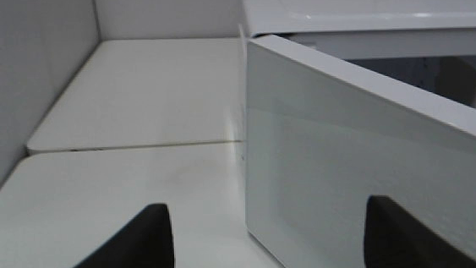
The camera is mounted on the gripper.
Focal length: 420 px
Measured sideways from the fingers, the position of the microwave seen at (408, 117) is 87 millimetres to the right.
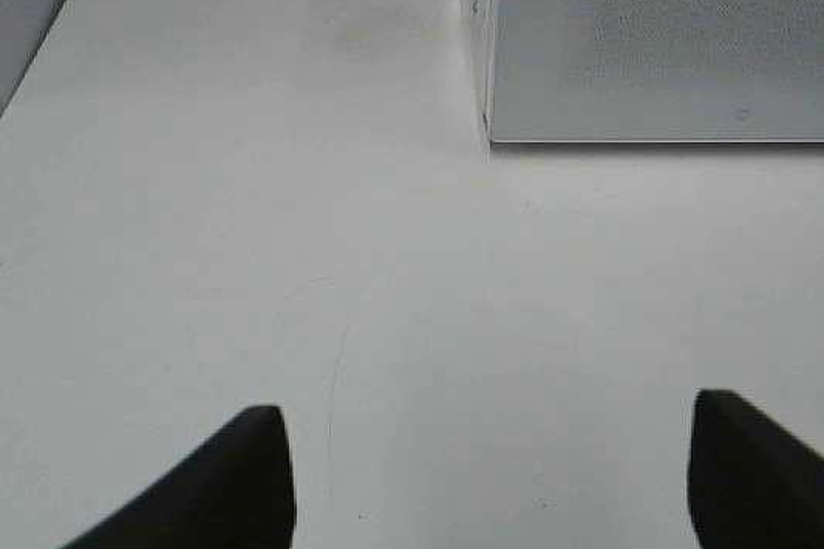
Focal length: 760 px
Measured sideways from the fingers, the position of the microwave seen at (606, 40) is 81 millimetres to the right.
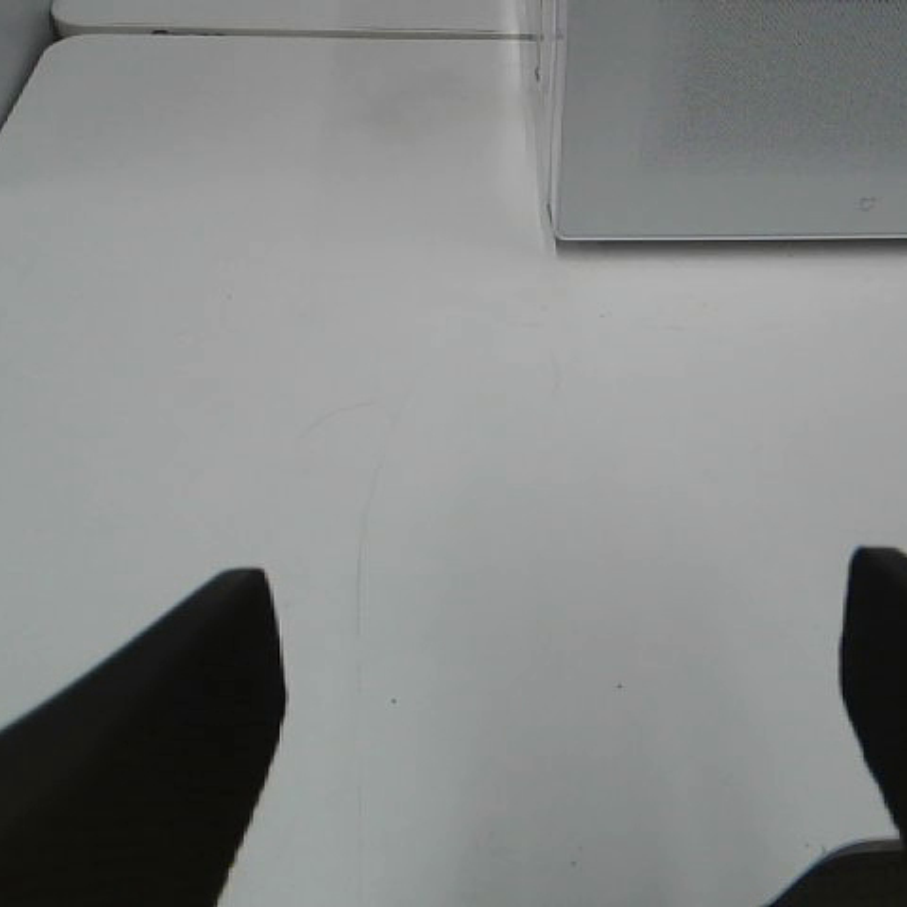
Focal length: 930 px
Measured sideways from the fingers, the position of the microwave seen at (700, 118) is 76 millimetres to the right.
